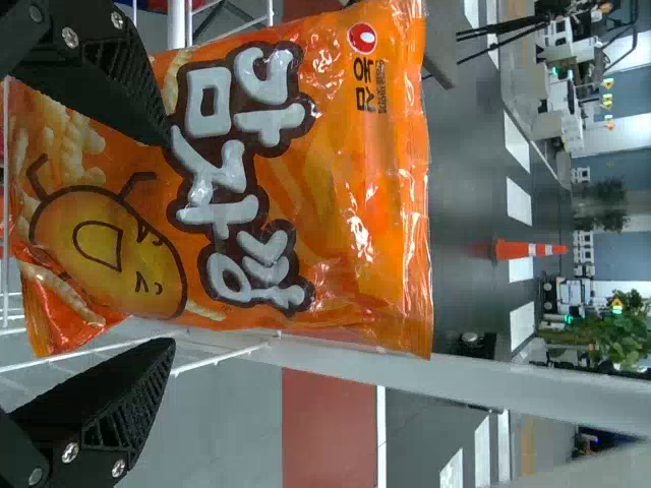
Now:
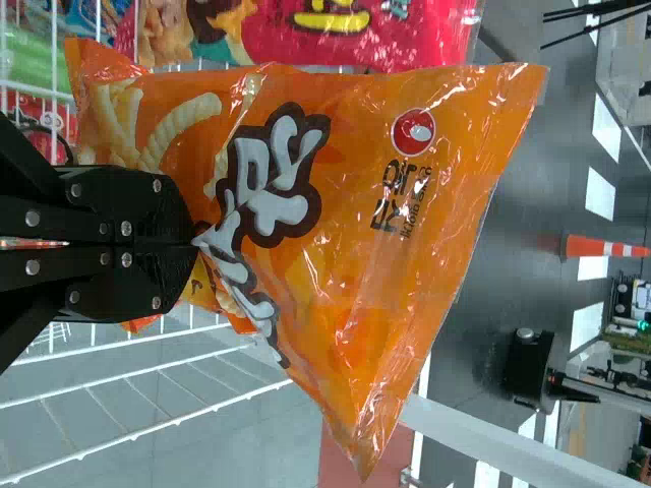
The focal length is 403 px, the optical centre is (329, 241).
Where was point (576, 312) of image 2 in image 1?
[511, 313]
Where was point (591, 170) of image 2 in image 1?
[509, 180]
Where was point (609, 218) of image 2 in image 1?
[529, 223]
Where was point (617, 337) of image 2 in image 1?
[549, 332]
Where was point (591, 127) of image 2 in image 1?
[504, 142]
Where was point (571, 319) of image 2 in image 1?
[508, 320]
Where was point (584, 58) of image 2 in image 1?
[490, 79]
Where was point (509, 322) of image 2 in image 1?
[454, 329]
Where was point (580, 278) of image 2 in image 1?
[511, 280]
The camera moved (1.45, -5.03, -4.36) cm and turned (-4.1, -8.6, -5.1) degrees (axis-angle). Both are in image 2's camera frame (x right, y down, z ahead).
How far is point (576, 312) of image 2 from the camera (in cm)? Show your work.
Same point in image 1: (511, 313)
Lens distortion: small
With the camera's turn undone = (511, 313) rotated by (4.1, 8.6, 5.1) degrees = (580, 308)
Disparity in x = 580 - 576 = 4 px, too small to triangulate
Estimated depth ~ 450.6 cm
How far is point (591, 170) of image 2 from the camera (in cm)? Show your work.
Same point in image 1: (509, 180)
Lens distortion: small
With the camera's turn undone = (509, 180) rotated by (4.1, 8.6, 5.1) degrees = (597, 164)
Disparity in x = 597 - 591 = 6 px, too small to triangulate
Estimated depth ~ 453.7 cm
